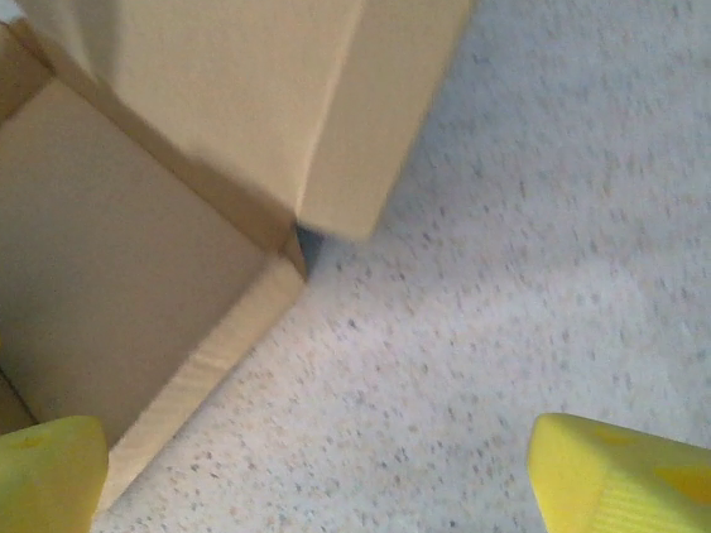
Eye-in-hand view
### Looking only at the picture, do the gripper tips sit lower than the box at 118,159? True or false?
True.

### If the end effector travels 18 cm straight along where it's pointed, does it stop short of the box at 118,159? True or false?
True

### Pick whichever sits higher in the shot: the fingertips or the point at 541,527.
In the shot, the fingertips appear higher than the point at 541,527.

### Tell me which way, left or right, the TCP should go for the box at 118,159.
Left, no doubt.

